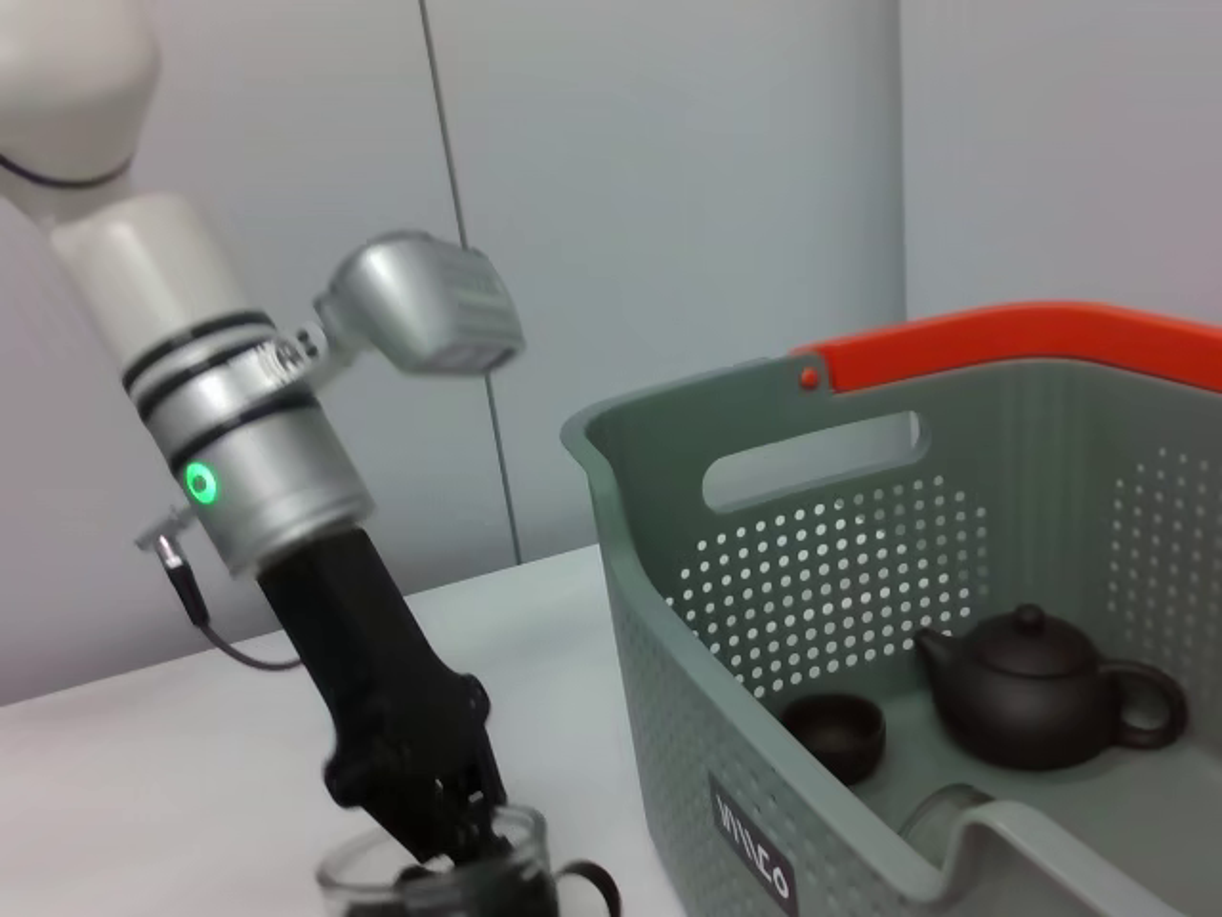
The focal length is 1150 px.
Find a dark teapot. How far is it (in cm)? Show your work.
Pixel: (1028, 698)
Edge pixels: (936, 708), (1147, 665)
Size in pixels = √((1147 - 936)² + (708 - 665)²) = 215 px
Actual size ≈ 9.2 cm
Depth = focal length · actual size / size in pixels = 1150 · 9.2 / 215 = 49.2 cm
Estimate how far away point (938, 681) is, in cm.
54.0
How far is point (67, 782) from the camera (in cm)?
61.1
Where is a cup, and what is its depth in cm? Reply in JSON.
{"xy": [379, 870], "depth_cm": 51.3}
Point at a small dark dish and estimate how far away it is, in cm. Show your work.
Pixel: (837, 726)
Edge pixels: (811, 697), (877, 763)
Size in pixels = √((877 - 811)² + (763 - 697)²) = 93 px
Actual size ≈ 4.4 cm
Depth = focal length · actual size / size in pixels = 1150 · 4.4 / 93 = 54.4 cm
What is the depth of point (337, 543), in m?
0.42
